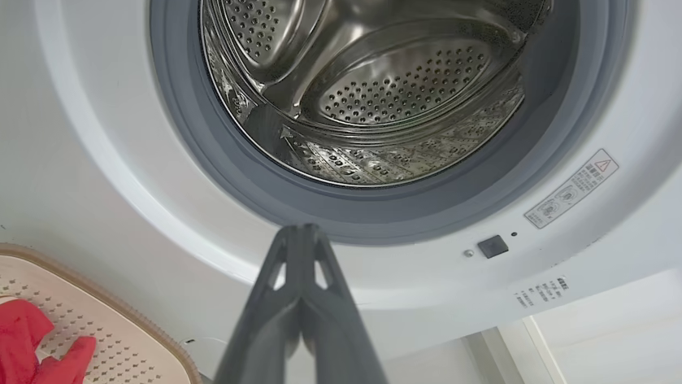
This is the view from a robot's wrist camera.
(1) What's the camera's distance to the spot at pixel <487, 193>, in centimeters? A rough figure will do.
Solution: The range from the camera to the spot at pixel <487, 193> is 37 cm.
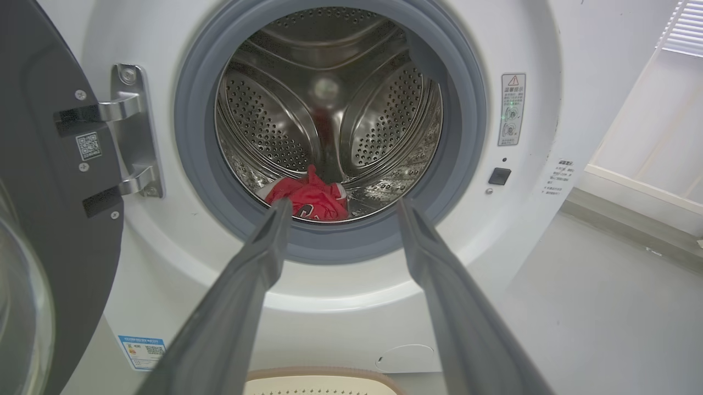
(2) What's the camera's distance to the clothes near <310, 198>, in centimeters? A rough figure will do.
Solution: The range from the camera to the clothes near <310, 198> is 52 cm.
